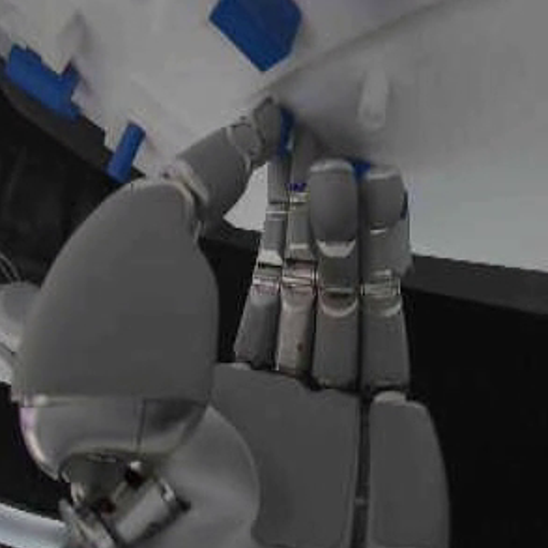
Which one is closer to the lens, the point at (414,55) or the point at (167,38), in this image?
Pretty sure it's the point at (414,55).
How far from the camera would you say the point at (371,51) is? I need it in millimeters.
I'd say 70 millimeters.
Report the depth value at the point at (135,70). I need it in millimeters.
That's 118 millimeters.
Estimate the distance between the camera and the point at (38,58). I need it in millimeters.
It's about 107 millimeters away.
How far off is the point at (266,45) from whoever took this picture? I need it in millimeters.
55 millimeters or so.
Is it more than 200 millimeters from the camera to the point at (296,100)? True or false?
false
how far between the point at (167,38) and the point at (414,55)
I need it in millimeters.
Looks like 99 millimeters.
